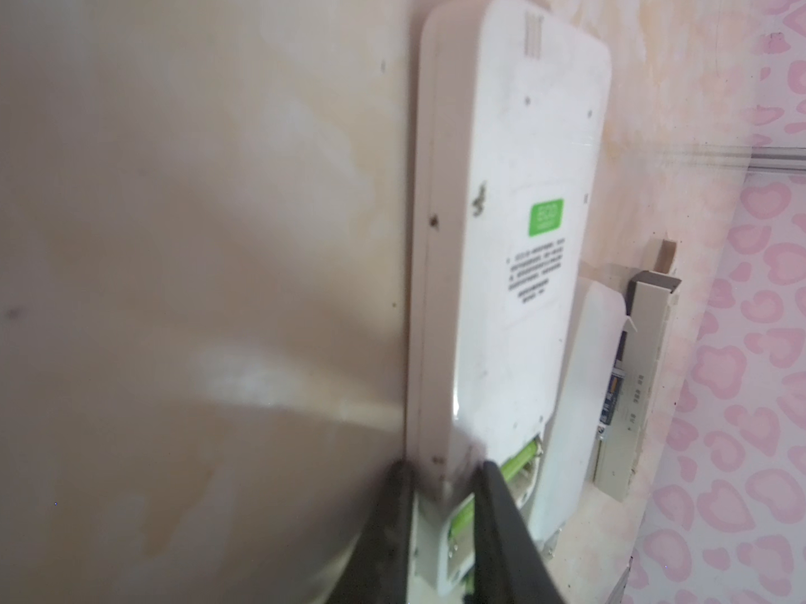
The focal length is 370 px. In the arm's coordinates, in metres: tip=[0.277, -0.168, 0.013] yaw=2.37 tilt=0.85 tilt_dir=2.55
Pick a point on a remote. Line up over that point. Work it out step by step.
Remote: at (517, 167)
Where the gripper would land: (438, 485)
Gap right in the picture ≈ 0.014 m
Gap up in the picture ≈ 0.073 m
Picture right, in the arm's axes = (cos(yaw), sin(yaw)) = (cos(2.37), sin(2.37)) = (-0.717, 0.697)
Picture up, in the arm's axes = (-sin(yaw), cos(yaw)) = (-0.697, -0.717)
Move = gap right × picture right + gap up × picture up = 0.014 × (-0.717, 0.697) + 0.073 × (-0.697, -0.717) = (-0.061, -0.043) m
Target = tip + move = (0.277, -0.168) + (-0.061, -0.043) = (0.216, -0.211) m
Distance to move = √((-0.061)² + (-0.043)²) = 0.075 m
Lined up before moving (within 0.02 m)? 0.075 ≥ 0.02, so no
